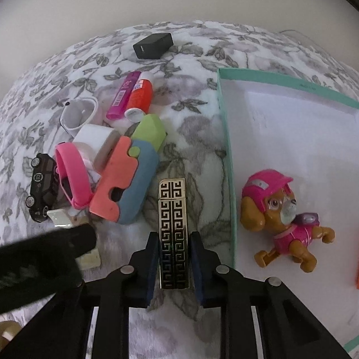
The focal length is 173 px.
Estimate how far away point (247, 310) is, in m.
0.050
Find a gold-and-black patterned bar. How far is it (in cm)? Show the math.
Location: (173, 207)
Endpoints: (159, 234), (188, 233)
Apparent span = √((188 − 159)² + (234 − 233)²) = 29 px
Actual span ≈ 2.0 cm
Depth = focal length × actual span ÷ apparent span = 173 × 2.0 ÷ 29 = 11.9 cm
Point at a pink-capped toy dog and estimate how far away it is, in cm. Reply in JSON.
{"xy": [279, 218], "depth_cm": 9.0}
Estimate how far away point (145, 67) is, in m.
0.204
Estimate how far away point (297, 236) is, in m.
0.089
